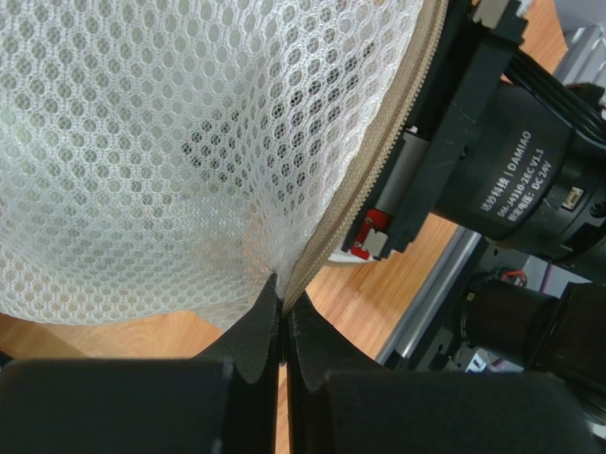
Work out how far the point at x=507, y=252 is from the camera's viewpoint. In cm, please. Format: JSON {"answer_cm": 39}
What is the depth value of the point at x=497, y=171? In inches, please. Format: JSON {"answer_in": 6}
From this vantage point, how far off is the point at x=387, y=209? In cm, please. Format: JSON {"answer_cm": 15}
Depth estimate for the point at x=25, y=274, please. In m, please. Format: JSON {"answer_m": 0.15}
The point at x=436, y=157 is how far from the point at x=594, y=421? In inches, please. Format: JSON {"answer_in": 10}
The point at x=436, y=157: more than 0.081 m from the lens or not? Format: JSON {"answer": true}
